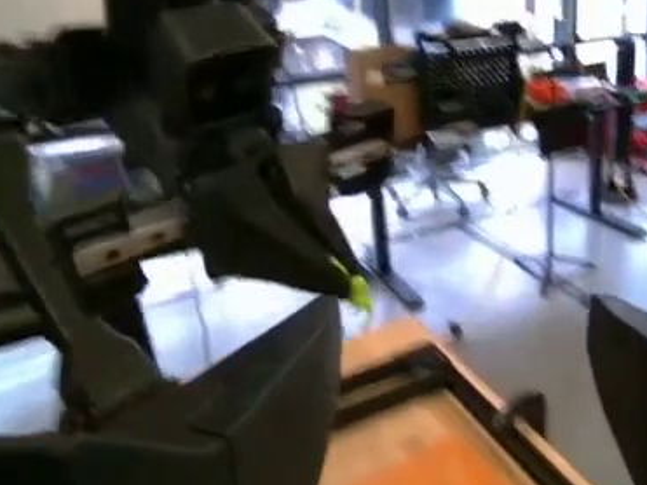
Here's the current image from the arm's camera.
In camera coordinates, the point at (262, 199) has a depth of 10.5 inches.
The distance from the camera to the point at (335, 449) is 25.5 inches.
The point at (166, 337) sits 103.5 inches from the camera.
In camera coordinates, the point at (224, 40) has a depth of 10.3 inches.
Measured from the camera, the point at (136, 349) is 23.5 inches away.
The point at (262, 199) lies at a distance from the point at (166, 337) of about 97.9 inches.
The camera sees the point at (222, 307) at a depth of 110.9 inches.
From the lens, the point at (143, 136) is about 12.6 inches away.
